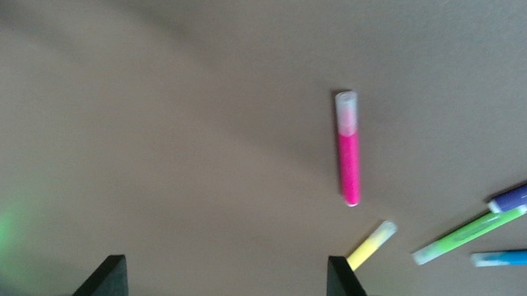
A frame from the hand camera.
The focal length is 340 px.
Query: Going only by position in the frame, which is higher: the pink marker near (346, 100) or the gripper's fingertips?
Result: The pink marker near (346, 100) is higher in the frame.
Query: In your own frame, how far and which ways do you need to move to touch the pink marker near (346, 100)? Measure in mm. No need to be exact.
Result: The move that takes the tool tip to the pink marker near (346, 100), in its own frame, is 87mm right, 90mm up and 110mm forward.
